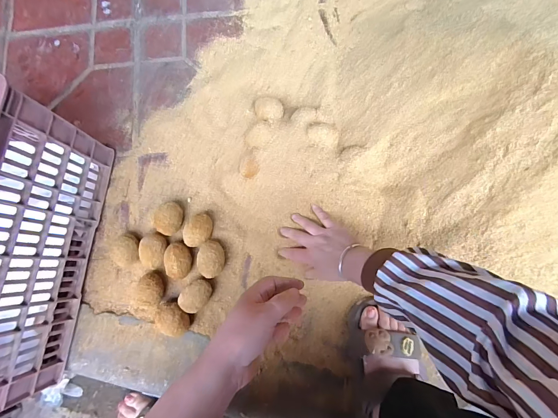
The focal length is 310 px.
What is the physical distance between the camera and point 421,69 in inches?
20.63

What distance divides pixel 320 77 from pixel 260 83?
0.125 metres

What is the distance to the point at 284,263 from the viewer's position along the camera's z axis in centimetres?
57.3

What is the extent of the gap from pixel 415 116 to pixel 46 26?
81.6 cm

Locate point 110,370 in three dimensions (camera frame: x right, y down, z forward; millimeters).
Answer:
(-306, 293, 559)

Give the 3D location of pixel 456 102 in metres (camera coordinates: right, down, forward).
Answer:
(0.283, -0.171, 0.492)

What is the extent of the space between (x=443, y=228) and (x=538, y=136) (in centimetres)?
18.0

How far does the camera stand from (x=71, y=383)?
0.649 meters

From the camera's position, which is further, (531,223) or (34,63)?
(34,63)

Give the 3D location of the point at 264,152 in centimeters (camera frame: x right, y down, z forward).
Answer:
(-2.7, -10.4, 56.5)

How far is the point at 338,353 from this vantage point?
54.9 cm

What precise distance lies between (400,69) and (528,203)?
0.300 metres

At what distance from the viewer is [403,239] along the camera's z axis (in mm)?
528

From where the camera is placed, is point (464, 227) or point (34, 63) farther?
point (34, 63)

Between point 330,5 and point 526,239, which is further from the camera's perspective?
point 330,5

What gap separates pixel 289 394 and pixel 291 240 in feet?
0.868

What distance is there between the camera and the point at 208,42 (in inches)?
26.13

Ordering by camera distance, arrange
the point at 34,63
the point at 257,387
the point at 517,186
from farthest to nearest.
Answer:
the point at 34,63
the point at 257,387
the point at 517,186

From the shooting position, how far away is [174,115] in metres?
0.630

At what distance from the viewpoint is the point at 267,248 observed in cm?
57.7

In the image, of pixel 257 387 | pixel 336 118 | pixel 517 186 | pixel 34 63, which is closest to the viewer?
pixel 517 186

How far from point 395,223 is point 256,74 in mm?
398

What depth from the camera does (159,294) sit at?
1.809 feet
